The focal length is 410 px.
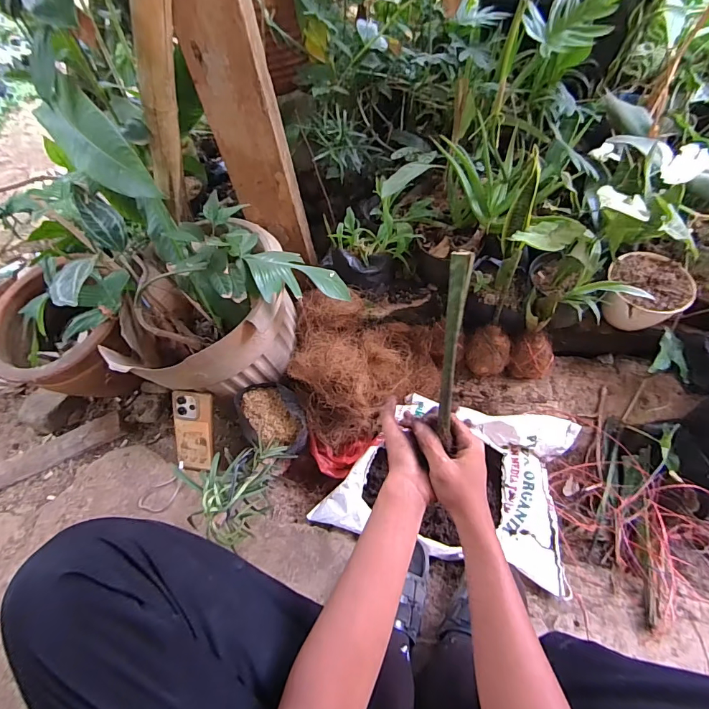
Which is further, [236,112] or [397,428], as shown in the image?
[236,112]

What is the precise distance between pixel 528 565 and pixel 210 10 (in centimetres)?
98.1

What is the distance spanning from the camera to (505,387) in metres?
0.876

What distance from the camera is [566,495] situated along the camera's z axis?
79.2cm

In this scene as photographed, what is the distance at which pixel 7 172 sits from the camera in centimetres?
174.2

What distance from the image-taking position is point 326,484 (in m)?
0.792

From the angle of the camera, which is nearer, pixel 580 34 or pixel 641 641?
pixel 580 34

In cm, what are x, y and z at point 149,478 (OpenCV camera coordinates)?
(-40.6, 24.5, 81.3)

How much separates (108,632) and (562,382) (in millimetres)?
854

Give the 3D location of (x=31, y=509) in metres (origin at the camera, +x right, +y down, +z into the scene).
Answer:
(-0.658, 0.315, 0.837)

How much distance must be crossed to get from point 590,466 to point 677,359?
0.260 m

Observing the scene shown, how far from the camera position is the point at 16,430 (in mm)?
996

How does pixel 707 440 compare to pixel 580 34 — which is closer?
pixel 580 34

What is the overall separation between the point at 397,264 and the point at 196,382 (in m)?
0.511

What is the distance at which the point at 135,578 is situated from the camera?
0.365 meters

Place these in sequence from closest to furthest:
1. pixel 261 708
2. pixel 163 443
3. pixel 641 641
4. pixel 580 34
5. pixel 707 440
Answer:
pixel 261 708 < pixel 580 34 < pixel 641 641 < pixel 707 440 < pixel 163 443

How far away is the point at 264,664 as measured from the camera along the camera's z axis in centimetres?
42.2

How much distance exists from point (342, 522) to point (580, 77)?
1.183 meters

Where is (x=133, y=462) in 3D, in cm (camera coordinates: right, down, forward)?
(-45.2, 22.1, 83.9)

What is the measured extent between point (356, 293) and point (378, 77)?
1.825ft

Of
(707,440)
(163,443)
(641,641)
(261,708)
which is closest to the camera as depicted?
(261,708)

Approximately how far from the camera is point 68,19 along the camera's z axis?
0.497m

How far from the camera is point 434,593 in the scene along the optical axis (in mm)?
666
